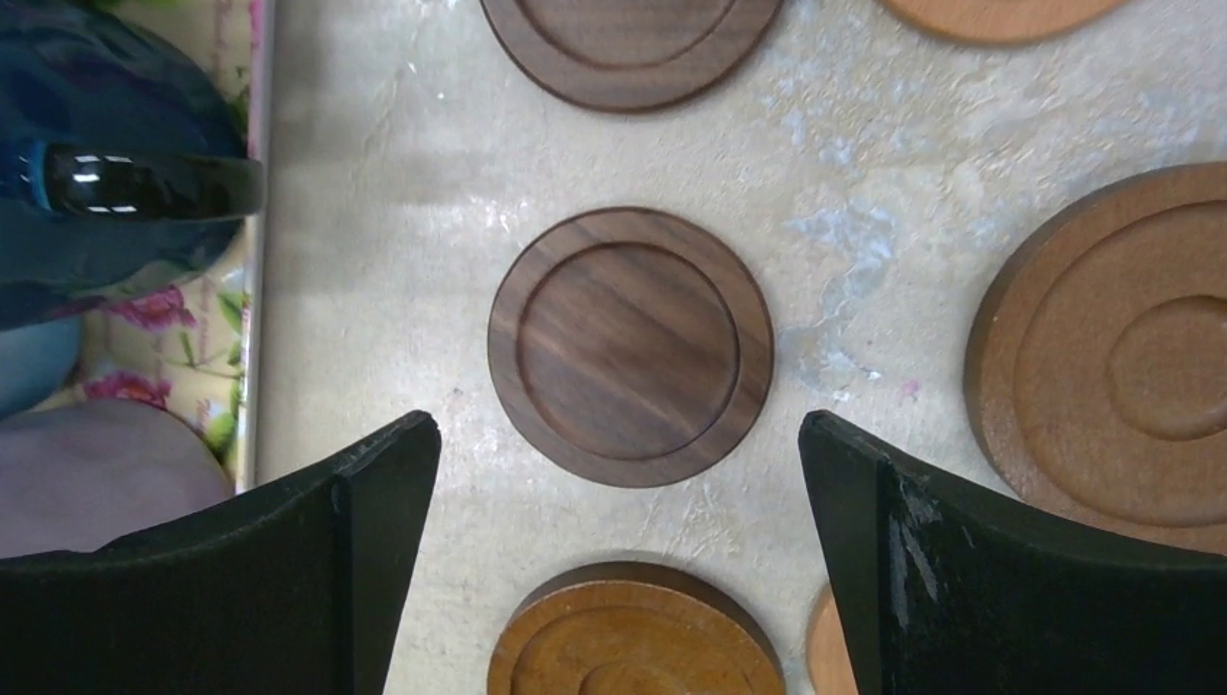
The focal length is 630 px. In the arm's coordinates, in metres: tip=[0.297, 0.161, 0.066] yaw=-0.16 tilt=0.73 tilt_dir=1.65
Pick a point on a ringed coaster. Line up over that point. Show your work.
Ringed coaster: at (1122, 362)
Going straight down, the gripper lands at: (652, 377)
Offset right in the image ~ 0.132 m
Offset up in the image ~ 0.008 m
Image right, in the arm's axes = (cos(yaw), sin(yaw)) = (cos(-0.16), sin(-0.16)) = (0.987, -0.159)
Image up, in the arm's axes = (-sin(yaw), cos(yaw)) = (0.159, 0.987)
Move = offset right * image right + offset up * image up = 0.132 * (0.987, -0.159) + 0.008 * (0.159, 0.987) = (0.132, -0.013) m
Goal = tip + move = (0.297, 0.161) + (0.132, -0.013) = (0.429, 0.148) m
Length of the move = sqrt(0.132**2 + (-0.013)**2) = 0.133 m
Lined up before moving (within 0.02 m)? 0.133 >= 0.02, so no
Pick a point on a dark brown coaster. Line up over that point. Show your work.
Dark brown coaster: at (630, 343)
Going straight down, the gripper lands at: (652, 377)
Offset right in the image ~ -0.007 m
Offset up in the image ~ 0.010 m
Image right, in the arm's axes = (cos(yaw), sin(yaw)) = (cos(-0.16), sin(-0.16)) = (0.987, -0.159)
Image up, in the arm's axes = (-sin(yaw), cos(yaw)) = (0.159, 0.987)
Move = offset right * image right + offset up * image up = -0.007 * (0.987, -0.159) + 0.010 * (0.159, 0.987) = (-0.005, 0.011) m
Goal = tip + move = (0.297, 0.161) + (-0.005, 0.011) = (0.292, 0.172) m
Length of the move = sqrt((-0.005)**2 + 0.011**2) = 0.012 m
Lined up before moving (within 0.02 m)? 0.012 < 0.02, so yes
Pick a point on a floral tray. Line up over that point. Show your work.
Floral tray: at (164, 316)
Going straight down, the gripper lands at: (652, 377)
Offset right in the image ~ -0.174 m
Offset up in the image ~ 0.016 m
Image right, in the arm's axes = (cos(yaw), sin(yaw)) = (cos(-0.16), sin(-0.16)) = (0.987, -0.159)
Image up, in the arm's axes = (-sin(yaw), cos(yaw)) = (0.159, 0.987)
Move = offset right * image right + offset up * image up = -0.174 * (0.987, -0.159) + 0.016 * (0.159, 0.987) = (-0.169, 0.043) m
Goal = tip + move = (0.297, 0.161) + (-0.169, 0.043) = (0.128, 0.204) m
Length of the move = sqrt((-0.169)**2 + 0.043**2) = 0.174 m
Lined up before moving (within 0.02 m)? 0.174 >= 0.02, so no
